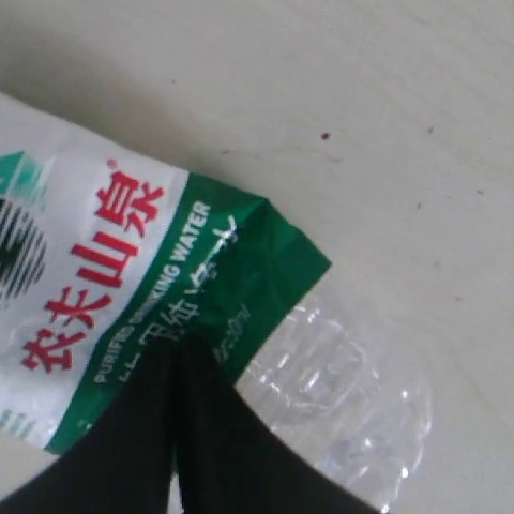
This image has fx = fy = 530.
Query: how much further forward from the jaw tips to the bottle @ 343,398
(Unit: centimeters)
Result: 1.6 cm along the approach axis.
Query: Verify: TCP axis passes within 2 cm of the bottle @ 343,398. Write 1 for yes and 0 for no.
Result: 0
